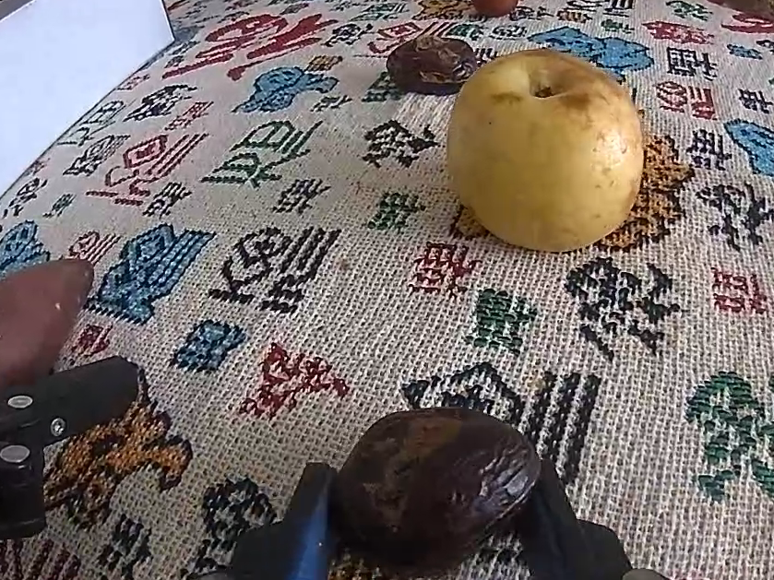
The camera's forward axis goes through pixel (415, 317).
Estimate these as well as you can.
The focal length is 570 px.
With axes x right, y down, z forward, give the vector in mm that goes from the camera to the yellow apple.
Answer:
[33, -50, 147]
